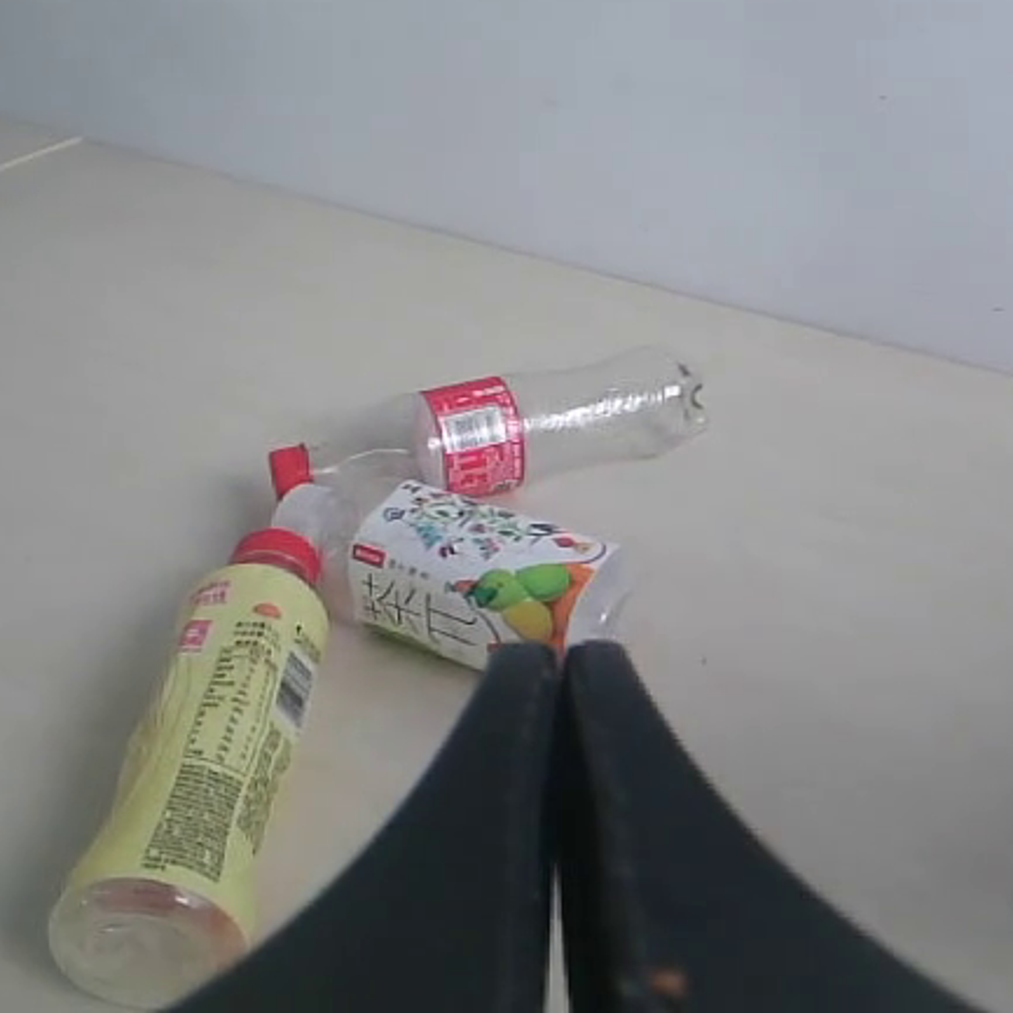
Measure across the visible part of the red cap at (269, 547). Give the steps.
True size ≈ 3.7 cm
Endpoints: (240, 541), (319, 560)
Size in pixels = √((319 − 240)² + (560 − 541)²) = 81 px
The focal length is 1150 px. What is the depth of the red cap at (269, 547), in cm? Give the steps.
Distance = focal length × true size / size in pixels = 1150 × 3.7 / 81 = 52.5 cm
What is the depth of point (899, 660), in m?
0.54
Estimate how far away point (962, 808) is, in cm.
46.6
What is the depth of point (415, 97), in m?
0.89
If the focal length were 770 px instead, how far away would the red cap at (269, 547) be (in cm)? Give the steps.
Distance = focal length × true size / size in pixels = 770 × 3.7 / 81 = 35.2 cm
